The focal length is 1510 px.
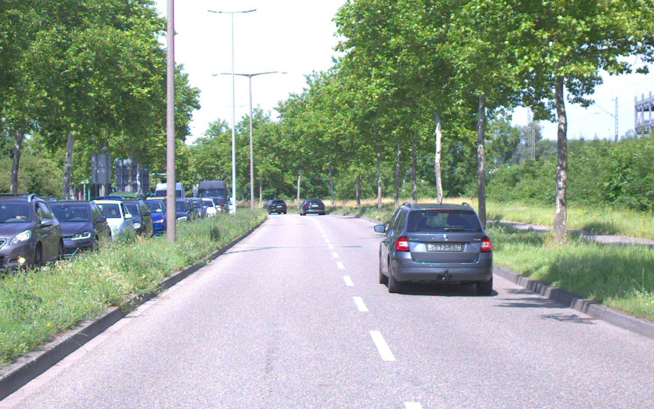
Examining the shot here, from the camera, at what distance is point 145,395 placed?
10939 millimetres

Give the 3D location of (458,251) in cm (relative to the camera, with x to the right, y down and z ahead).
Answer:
(199, 71, 2290)

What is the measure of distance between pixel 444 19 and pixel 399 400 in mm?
37935

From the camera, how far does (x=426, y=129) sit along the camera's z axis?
7951cm

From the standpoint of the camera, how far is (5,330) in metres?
12.5

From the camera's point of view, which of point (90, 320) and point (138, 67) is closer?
point (90, 320)

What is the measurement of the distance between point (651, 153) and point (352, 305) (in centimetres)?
6188

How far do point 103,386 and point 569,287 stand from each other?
1285 cm

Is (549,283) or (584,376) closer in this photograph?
(584,376)

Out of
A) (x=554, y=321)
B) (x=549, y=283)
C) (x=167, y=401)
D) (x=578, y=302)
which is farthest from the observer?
(x=549, y=283)

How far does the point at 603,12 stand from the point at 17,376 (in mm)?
23619

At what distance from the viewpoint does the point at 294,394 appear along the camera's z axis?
11.1 m

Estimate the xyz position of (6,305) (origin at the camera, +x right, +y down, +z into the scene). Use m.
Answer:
(-3.14, 0.99, 14.76)

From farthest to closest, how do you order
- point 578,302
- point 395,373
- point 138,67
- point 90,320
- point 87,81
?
point 87,81, point 138,67, point 578,302, point 90,320, point 395,373

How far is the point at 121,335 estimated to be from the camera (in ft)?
50.8

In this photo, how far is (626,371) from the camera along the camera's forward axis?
13.1m

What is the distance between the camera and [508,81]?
4676 centimetres

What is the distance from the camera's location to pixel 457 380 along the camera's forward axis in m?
12.2

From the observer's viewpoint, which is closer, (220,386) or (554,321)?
(220,386)

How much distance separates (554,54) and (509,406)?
89.9 feet

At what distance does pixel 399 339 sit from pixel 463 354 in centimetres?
148

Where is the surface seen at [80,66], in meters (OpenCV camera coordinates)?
(-10.45, -5.81, 64.01)

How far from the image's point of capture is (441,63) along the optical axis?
53.0 m
